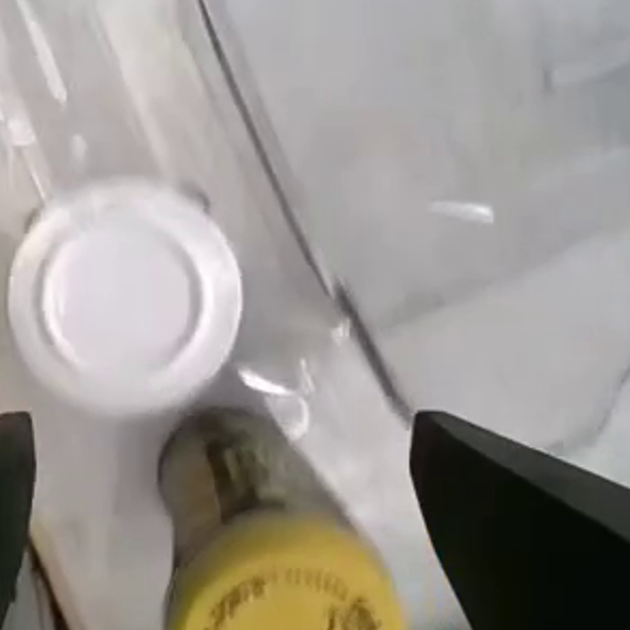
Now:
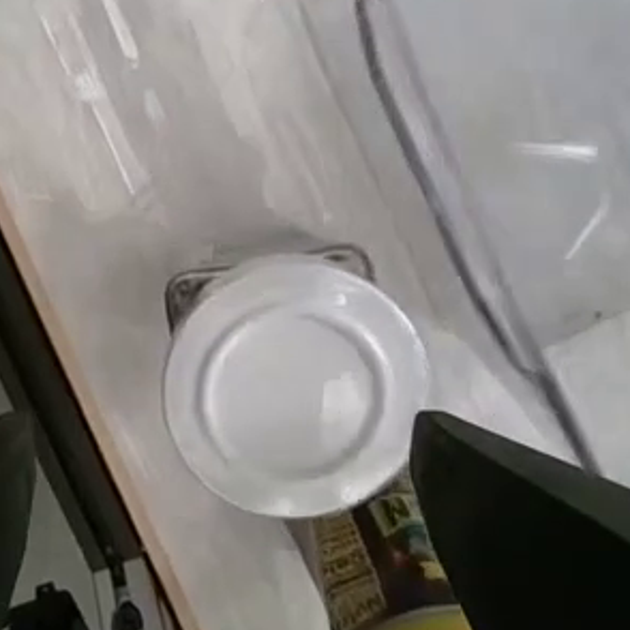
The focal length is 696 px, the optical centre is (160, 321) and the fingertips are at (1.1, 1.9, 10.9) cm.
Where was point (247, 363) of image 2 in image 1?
[83, 269]
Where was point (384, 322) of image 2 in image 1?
[204, 237]
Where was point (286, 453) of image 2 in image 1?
[118, 348]
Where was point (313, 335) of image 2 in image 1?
[142, 245]
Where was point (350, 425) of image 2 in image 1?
[175, 325]
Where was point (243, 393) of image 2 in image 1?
[80, 298]
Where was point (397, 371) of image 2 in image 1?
[214, 280]
